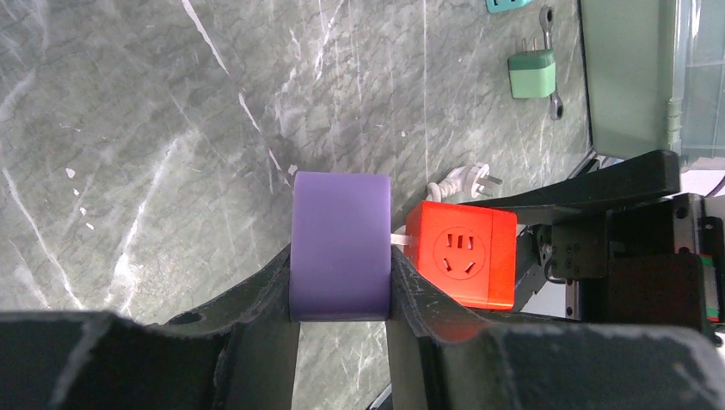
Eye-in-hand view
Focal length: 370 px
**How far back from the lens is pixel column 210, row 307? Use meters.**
0.084 meters

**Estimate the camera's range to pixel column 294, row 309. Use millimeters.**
113 millimeters

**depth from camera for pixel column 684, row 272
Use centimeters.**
17.3 centimeters

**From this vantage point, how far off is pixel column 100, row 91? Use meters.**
0.191 meters

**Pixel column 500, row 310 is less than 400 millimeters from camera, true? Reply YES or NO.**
YES

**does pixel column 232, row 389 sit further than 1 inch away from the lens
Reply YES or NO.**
YES

